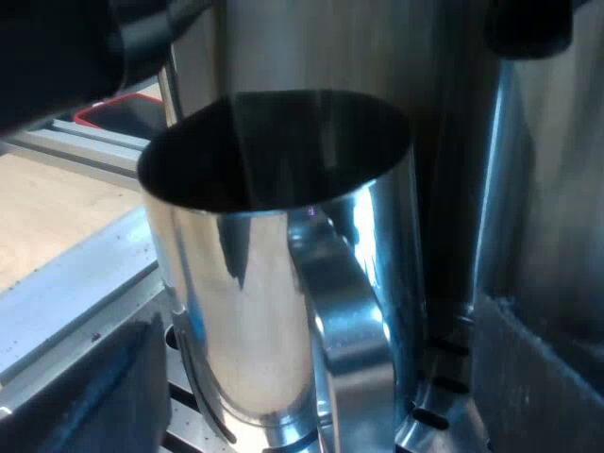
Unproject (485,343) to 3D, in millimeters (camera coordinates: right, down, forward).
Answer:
(32, 19, 105)

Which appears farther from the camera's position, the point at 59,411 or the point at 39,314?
the point at 39,314

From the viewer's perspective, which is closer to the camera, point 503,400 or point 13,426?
point 13,426

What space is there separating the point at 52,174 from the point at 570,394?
49.3 cm

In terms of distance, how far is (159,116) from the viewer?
0.54 m

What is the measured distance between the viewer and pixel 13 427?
71mm

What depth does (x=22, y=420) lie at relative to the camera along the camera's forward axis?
0.07 metres

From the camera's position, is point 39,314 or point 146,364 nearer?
point 146,364

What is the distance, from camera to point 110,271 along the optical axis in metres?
0.28

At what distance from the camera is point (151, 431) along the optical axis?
100 mm

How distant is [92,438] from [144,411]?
0.061 ft

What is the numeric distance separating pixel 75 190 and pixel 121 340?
40.7 cm

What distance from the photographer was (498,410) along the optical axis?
0.10m

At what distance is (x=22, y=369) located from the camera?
225 mm

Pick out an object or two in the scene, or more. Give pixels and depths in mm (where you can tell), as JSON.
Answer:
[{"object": "shiny metal mug", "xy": [254, 311]}, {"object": "upright mug", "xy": [275, 282]}, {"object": "wooden table", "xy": [48, 216], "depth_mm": 434}, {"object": "espresso machine", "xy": [546, 216]}]

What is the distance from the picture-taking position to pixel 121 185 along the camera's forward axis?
18.14 inches

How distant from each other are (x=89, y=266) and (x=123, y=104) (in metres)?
0.34

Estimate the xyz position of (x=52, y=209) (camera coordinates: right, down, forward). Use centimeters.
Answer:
(-19.6, -2.1, 44.2)
